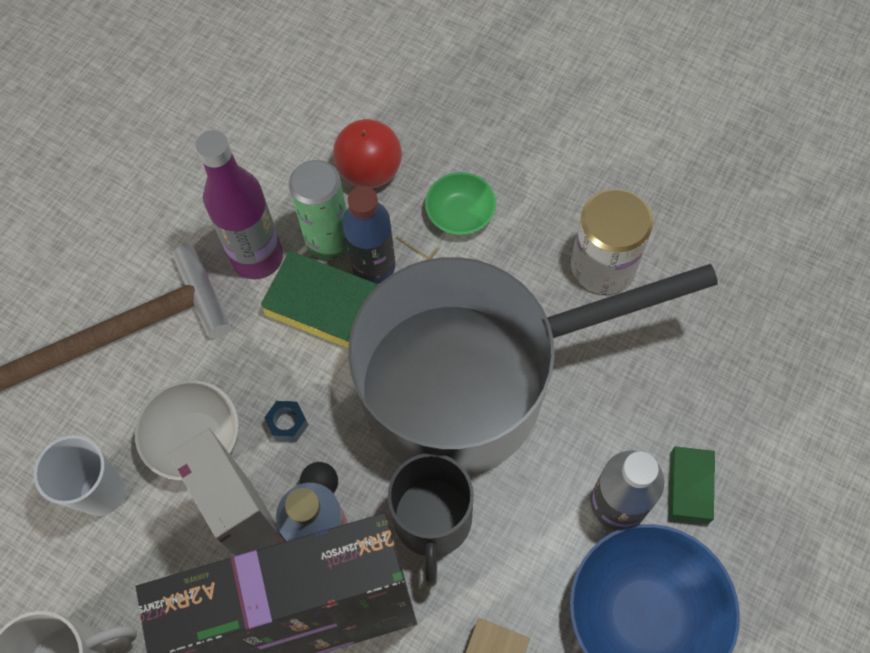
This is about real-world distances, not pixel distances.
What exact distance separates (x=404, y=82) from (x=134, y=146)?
335 mm

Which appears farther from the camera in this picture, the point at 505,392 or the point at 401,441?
the point at 505,392

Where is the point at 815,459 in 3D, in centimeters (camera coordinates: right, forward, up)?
(39.4, 105.2, -13.8)

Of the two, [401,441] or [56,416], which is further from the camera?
[56,416]

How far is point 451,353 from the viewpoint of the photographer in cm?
110.1

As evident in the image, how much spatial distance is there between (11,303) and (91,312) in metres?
0.094

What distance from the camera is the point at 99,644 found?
3.128 feet

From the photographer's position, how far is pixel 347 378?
1.096m

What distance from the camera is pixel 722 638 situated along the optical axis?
0.952 metres

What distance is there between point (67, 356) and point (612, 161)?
0.653 meters

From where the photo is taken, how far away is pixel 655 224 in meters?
1.161

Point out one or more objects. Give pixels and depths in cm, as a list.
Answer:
- bowl (653,595): 99.8 cm
- cup (77,475): 103.5 cm

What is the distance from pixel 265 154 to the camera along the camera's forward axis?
1.208 m

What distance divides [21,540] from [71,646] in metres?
0.123

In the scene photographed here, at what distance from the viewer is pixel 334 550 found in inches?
29.78

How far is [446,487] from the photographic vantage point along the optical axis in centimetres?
104.4

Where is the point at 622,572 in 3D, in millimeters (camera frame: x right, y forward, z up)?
(185, 1004, -243)

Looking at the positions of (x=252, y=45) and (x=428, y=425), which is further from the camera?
(x=252, y=45)
